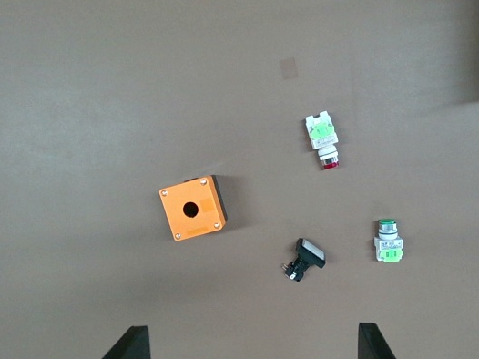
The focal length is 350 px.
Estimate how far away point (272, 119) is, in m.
0.539
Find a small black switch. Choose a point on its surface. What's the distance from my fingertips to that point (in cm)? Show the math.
Where the fingertips would meet: pixel (256, 332), depth ≈ 16.4 cm
Small black switch: pixel (303, 260), depth ≈ 55.1 cm
Ahead = object depth - fingertip depth = 55.1 - 16.4 = 38.7 cm
Right of the fingertips ≈ 4.9 cm
Down from the fingertips ≈ 3.3 cm
Straight-line distance = √(ahead² + right² + down²) = √(38.7² + 4.9² + 3.3²) = 39.1 cm
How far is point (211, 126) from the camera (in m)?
0.540
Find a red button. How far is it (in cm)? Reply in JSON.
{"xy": [323, 140], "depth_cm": 51.8}
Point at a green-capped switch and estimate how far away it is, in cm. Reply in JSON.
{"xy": [385, 241], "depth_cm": 54.2}
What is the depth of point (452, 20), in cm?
52.2
